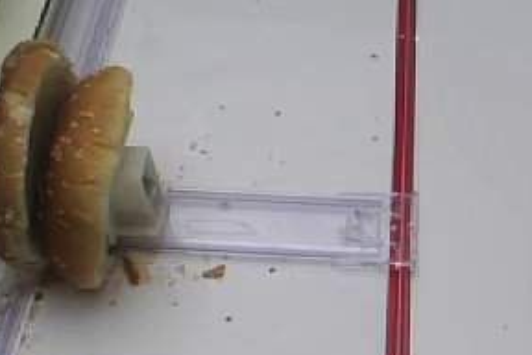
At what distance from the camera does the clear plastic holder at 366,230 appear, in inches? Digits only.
16.2

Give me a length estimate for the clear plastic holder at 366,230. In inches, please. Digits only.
4.5

